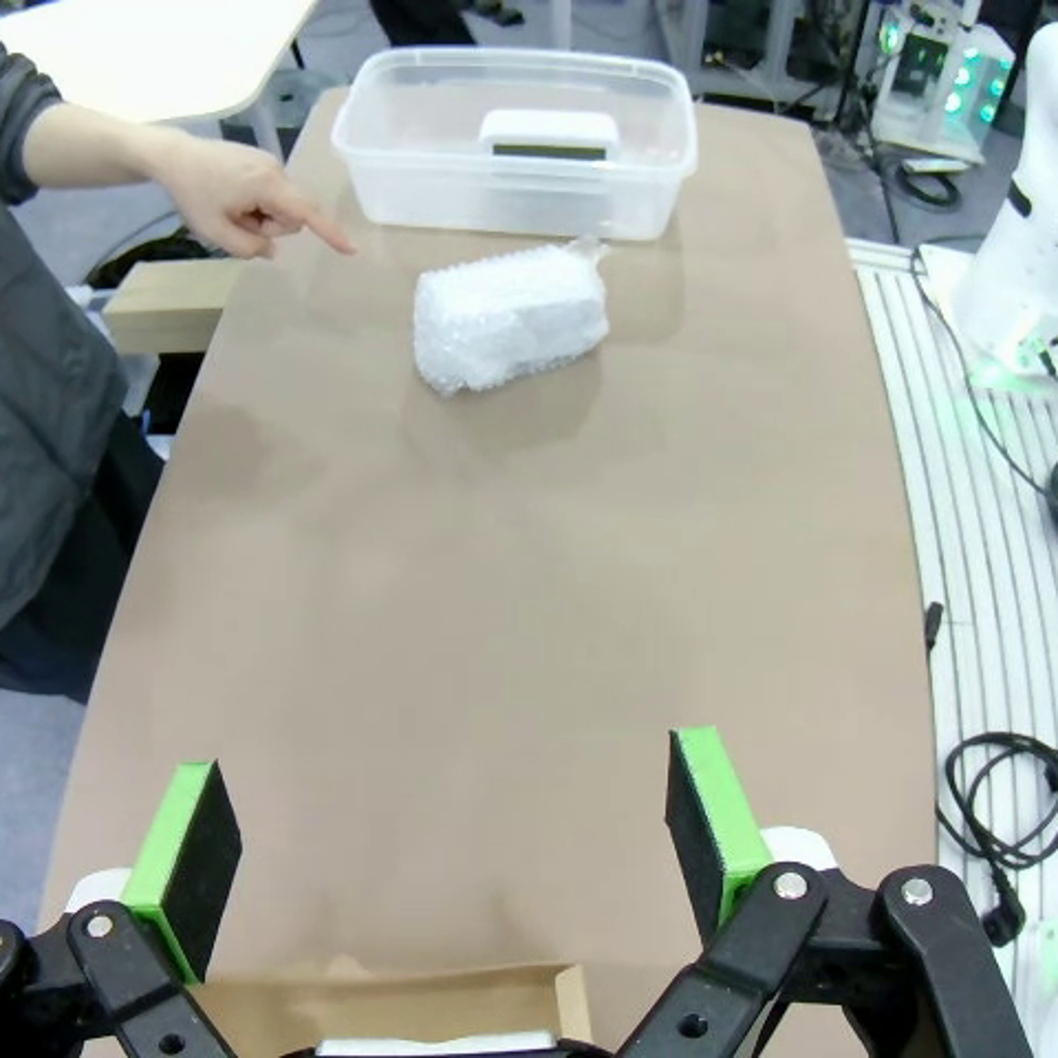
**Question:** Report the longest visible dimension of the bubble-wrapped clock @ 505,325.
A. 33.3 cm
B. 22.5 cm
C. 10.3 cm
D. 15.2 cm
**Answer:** D. 15.2 cm

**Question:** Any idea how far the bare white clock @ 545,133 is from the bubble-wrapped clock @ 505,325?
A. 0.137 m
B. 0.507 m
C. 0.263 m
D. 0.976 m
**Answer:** C. 0.263 m

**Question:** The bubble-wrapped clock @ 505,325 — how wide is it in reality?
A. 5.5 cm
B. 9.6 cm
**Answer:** B. 9.6 cm

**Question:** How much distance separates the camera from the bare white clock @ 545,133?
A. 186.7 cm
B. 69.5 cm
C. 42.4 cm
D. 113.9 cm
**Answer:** B. 69.5 cm

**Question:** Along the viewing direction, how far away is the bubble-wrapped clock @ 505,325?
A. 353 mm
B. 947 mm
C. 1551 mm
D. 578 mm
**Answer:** D. 578 mm

